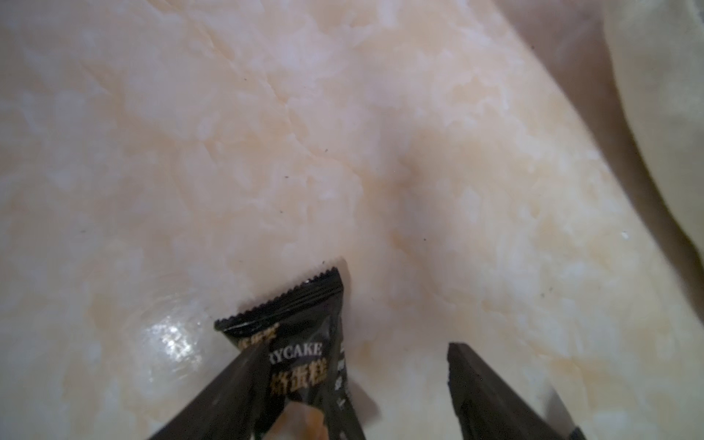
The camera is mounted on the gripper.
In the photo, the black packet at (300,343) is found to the left of the gripper.
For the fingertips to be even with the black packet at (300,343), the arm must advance 0.5cm.
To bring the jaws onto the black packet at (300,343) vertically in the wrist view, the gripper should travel 0.1cm up.
